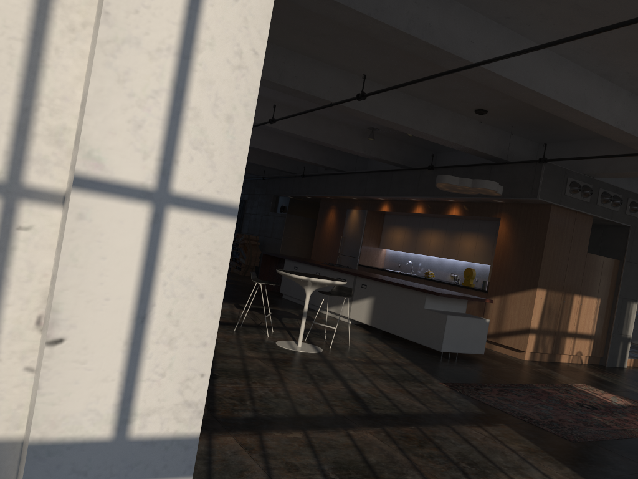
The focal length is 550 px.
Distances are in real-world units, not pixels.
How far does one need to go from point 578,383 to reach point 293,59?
6.21 m

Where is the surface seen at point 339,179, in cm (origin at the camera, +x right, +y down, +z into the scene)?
(-7, -191, 1456)

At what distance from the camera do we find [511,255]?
999 cm

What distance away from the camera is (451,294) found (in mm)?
8430

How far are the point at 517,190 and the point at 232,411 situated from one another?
6899 millimetres

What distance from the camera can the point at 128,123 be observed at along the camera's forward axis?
1313mm

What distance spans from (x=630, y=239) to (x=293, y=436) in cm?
900

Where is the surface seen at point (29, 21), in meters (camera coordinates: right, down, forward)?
(-0.74, -0.54, 1.31)

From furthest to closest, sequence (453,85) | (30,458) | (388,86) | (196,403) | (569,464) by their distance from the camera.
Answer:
(388,86), (453,85), (569,464), (196,403), (30,458)

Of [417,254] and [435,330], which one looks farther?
[417,254]

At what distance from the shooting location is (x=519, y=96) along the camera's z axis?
21.2 feet

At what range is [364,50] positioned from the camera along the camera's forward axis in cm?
724

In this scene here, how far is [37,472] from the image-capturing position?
128 centimetres

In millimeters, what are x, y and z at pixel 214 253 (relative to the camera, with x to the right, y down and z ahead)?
(-338, 5, 1452)

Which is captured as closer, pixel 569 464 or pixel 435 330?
pixel 569 464

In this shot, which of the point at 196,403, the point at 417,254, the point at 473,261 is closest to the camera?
the point at 196,403

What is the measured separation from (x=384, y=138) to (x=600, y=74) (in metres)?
5.93

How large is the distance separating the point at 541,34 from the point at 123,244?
5.74 m

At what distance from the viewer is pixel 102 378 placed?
1.34 m

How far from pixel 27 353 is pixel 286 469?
225cm

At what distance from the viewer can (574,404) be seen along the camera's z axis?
6519mm

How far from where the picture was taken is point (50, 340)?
4.17 ft

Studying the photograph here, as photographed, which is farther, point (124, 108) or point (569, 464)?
point (569, 464)
